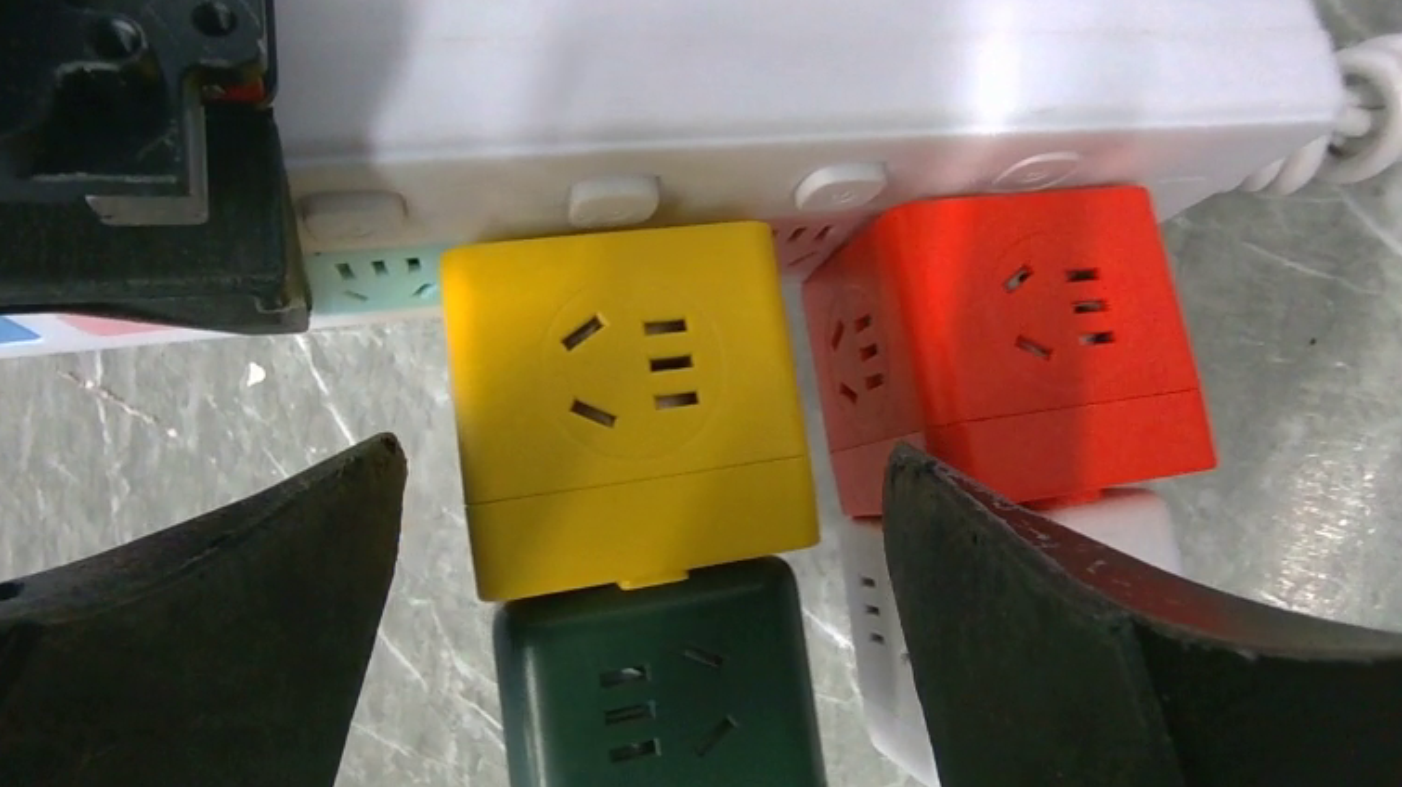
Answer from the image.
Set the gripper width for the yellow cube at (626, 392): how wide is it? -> 2.2 inches.
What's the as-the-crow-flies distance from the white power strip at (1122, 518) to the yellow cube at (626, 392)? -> 3.9 inches.
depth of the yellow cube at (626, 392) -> 5.2 inches.
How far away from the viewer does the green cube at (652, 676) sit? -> 5.1 inches.
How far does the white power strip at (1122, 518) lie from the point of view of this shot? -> 6.0 inches.
